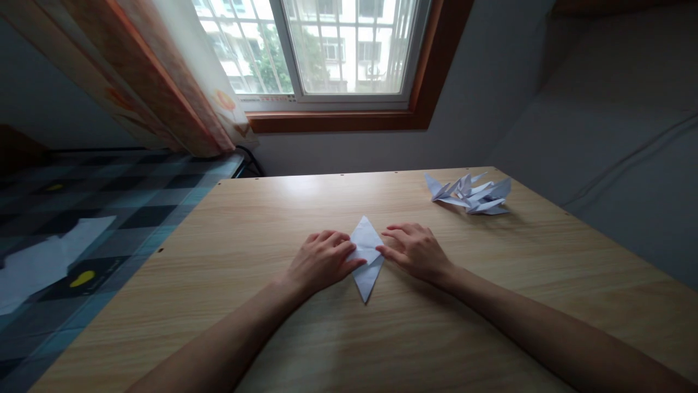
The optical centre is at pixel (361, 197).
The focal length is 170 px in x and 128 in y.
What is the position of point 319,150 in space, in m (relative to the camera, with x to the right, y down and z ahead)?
(-0.252, -0.376, 1.049)

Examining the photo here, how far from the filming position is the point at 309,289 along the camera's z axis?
0.247 meters

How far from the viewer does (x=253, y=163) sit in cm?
97.8

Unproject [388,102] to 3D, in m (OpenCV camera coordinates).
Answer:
(0.146, -0.671, 0.927)

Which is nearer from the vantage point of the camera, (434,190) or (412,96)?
(434,190)

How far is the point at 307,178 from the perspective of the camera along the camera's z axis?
0.525 m

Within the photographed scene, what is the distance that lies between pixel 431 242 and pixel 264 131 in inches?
39.86

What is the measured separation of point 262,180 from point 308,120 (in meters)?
0.544

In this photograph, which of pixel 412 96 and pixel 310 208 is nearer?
pixel 310 208

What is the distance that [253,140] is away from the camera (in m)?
0.901

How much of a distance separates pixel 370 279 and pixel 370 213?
17.9 centimetres

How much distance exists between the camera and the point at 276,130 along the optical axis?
2.911ft

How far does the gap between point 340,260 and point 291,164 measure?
1017 millimetres

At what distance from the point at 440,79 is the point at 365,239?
3.285 ft

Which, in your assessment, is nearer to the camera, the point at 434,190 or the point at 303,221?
the point at 303,221

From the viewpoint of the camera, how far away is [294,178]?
1.724 feet

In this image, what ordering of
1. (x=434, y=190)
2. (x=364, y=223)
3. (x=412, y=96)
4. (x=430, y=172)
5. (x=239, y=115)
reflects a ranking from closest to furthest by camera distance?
(x=364, y=223) < (x=434, y=190) < (x=430, y=172) < (x=239, y=115) < (x=412, y=96)

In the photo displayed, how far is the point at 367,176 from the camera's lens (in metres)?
0.549

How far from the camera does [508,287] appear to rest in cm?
25.7

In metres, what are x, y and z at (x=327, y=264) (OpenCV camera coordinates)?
(-0.051, 0.133, 0.259)

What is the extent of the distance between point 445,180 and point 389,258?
1.470ft

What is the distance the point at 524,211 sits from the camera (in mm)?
427

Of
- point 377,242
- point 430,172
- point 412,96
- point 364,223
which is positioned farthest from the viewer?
point 412,96
